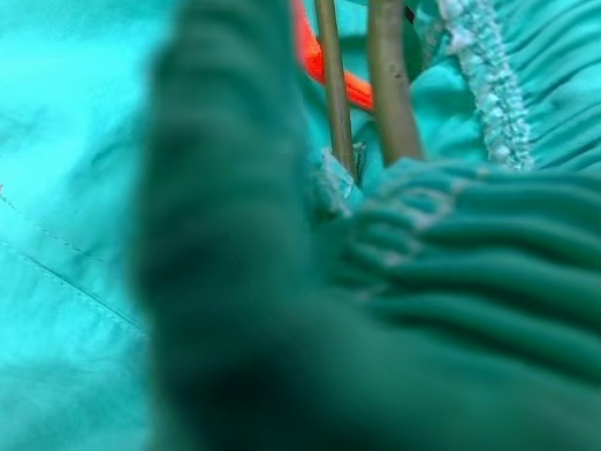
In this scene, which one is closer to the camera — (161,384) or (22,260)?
(161,384)

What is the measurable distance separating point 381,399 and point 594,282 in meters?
0.05

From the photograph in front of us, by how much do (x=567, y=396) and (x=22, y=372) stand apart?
0.12m

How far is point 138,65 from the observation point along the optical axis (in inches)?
4.52

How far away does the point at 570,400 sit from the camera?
0.08 meters

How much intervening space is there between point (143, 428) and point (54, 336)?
4.3 centimetres

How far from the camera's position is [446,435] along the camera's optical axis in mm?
75

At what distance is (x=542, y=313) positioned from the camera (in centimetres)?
9.1

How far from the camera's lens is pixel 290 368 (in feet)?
0.28

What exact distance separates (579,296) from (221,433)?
73mm

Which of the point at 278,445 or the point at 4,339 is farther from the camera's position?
the point at 4,339

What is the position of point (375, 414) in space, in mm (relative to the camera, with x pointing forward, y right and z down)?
(79, 13, 33)

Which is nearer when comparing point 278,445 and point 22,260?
point 278,445

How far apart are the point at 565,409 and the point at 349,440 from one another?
1.44 inches

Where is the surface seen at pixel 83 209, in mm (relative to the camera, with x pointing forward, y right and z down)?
(113, -54, -4)

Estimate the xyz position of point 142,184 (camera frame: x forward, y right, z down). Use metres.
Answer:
(0.098, -0.034, -0.009)

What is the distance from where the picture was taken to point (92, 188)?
0.12 metres

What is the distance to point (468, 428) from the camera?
7.5 cm

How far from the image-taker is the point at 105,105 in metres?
0.12

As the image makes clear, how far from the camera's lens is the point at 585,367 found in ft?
0.27

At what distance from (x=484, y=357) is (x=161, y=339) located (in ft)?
0.20
